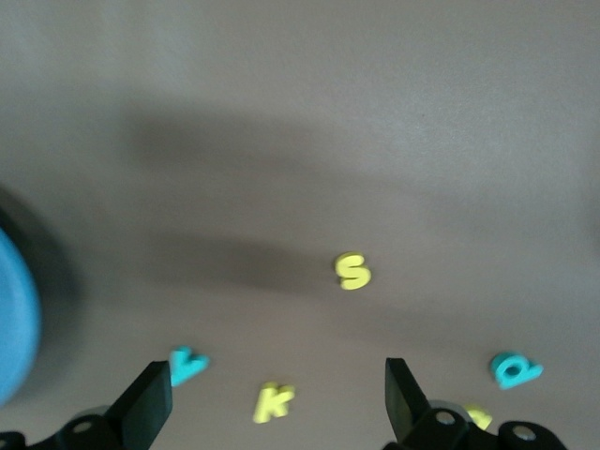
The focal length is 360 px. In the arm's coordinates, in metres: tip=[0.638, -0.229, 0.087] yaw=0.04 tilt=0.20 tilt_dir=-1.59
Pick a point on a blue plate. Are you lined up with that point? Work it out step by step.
Blue plate: pixel (20, 302)
Where the gripper would land: (289, 277)
Gap right in the image: about -0.189 m
Gap up in the image: about -0.011 m
Image right, in the arm's axes = (cos(yaw), sin(yaw)) = (cos(0.04), sin(0.04)) = (0.999, 0.040)
Image up, in the arm's axes = (-sin(yaw), cos(yaw)) = (-0.040, 0.999)
Move = gap right * image right + gap up * image up = -0.189 * (0.999, 0.040) + (-0.011) * (-0.040, 0.999) = (-0.188, -0.019) m
Goal = tip + move = (0.638, -0.229) + (-0.188, -0.019) = (0.450, -0.248) m
Distance to move = sqrt((-0.188)^2 + (-0.019)^2) = 0.189 m
Lined up (within 0.02 m)? 0.189 >= 0.02, so no
